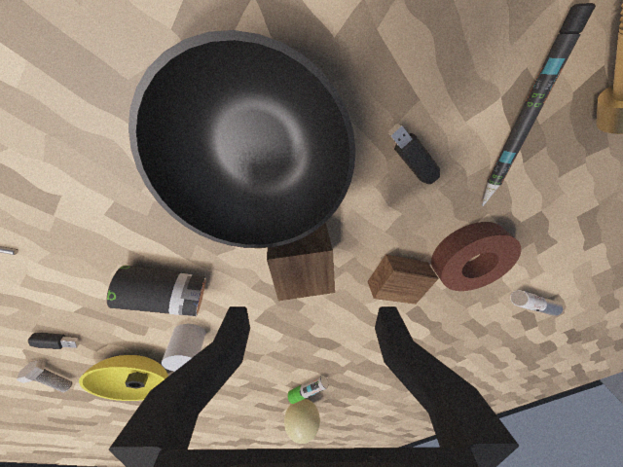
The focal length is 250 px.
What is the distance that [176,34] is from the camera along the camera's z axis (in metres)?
0.119

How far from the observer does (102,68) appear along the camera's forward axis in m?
0.124

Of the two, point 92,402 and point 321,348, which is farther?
point 92,402

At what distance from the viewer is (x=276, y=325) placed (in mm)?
275

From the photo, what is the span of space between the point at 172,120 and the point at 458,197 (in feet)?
0.663

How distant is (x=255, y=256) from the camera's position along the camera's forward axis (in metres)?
0.210

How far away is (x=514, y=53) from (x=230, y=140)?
0.169m

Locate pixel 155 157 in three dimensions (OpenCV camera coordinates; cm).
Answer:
(-8.1, -4.0, 12.8)

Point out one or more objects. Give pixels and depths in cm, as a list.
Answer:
- cube (303, 267): 16.4 cm
- cylinder (183, 345): 23.8 cm
- pen (539, 92): 14.5 cm
- bowl (241, 139): 14.7 cm
- block (401, 279): 21.4 cm
- battery (156, 291): 18.5 cm

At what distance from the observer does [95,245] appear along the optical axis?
0.613 ft

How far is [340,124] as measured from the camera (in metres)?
0.125

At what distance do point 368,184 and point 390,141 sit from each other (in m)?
0.032

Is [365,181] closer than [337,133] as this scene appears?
No

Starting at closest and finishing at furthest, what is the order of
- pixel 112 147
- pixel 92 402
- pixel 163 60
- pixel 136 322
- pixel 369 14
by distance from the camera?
pixel 163 60, pixel 369 14, pixel 112 147, pixel 136 322, pixel 92 402

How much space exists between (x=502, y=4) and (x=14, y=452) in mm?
835

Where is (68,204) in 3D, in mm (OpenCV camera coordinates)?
(-162, -19, 165)

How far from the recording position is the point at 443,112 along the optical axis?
0.505 feet

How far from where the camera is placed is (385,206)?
7.60 inches
